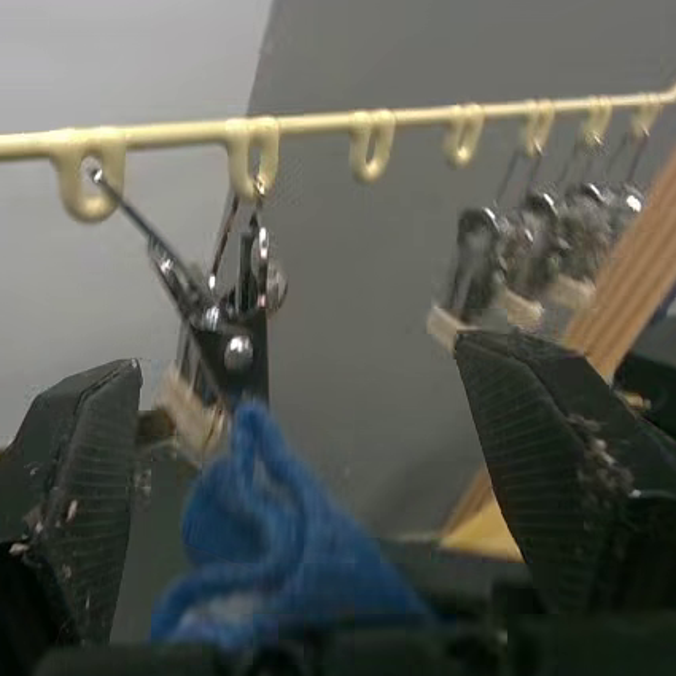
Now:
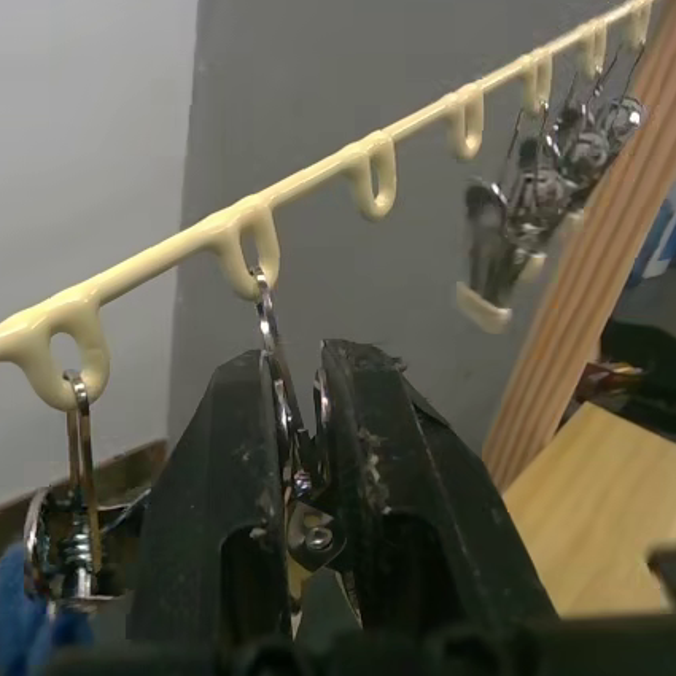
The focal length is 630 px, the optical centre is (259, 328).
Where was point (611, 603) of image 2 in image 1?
hidden
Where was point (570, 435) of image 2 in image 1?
hidden
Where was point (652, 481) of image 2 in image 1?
hidden
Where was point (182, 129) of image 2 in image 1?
[240, 106]
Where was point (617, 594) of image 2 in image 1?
hidden
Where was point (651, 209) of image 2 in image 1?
out of view
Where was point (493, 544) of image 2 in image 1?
on the gripper
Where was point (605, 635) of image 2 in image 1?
on the gripper
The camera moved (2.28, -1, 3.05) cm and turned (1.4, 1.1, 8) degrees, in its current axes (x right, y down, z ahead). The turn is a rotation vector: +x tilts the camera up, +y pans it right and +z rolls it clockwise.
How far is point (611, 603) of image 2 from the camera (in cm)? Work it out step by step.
Same point in image 1: hidden, so can't triangulate
Estimated depth ≈ 34.0 cm
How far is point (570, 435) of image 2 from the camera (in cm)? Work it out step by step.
Same point in image 1: hidden, so can't triangulate
Estimated depth ≈ 48.4 cm
